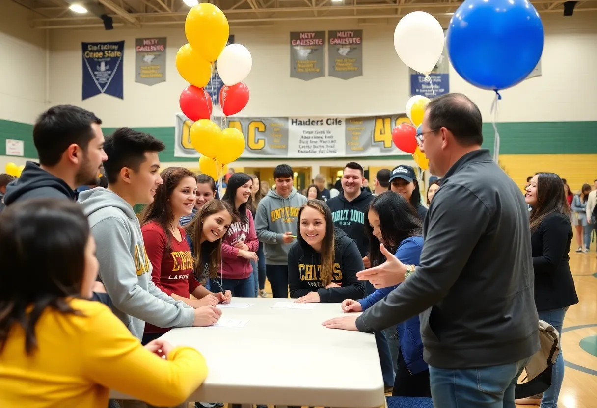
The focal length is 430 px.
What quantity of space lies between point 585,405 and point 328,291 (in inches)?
75.8

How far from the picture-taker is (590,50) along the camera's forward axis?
396 inches

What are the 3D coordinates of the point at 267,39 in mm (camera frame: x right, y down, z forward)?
(-757, -4053, 10688)

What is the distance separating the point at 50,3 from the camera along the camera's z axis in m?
11.0

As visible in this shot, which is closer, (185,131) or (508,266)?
(508,266)

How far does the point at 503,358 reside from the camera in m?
1.29

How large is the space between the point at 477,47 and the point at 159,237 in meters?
1.86

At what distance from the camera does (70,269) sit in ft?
2.97

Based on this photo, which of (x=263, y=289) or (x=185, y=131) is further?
(x=185, y=131)

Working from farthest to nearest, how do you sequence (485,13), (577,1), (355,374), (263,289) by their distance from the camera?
(577,1) > (263,289) > (485,13) > (355,374)

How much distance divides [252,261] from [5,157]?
9191mm

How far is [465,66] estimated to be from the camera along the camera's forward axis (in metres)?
2.37

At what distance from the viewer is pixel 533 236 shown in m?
2.60

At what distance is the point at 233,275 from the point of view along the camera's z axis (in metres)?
3.38

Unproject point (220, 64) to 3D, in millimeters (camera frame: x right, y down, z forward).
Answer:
(-741, -1331, 4125)

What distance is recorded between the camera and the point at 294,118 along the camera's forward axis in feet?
34.1

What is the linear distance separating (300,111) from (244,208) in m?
7.20

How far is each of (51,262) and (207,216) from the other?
71.4 inches

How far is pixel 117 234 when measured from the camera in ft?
4.90

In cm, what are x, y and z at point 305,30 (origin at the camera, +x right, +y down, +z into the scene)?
(17, -424, 1059)

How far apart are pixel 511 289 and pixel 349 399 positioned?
0.60m

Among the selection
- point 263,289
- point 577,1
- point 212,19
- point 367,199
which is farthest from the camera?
point 577,1

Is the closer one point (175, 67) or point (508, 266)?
point (508, 266)
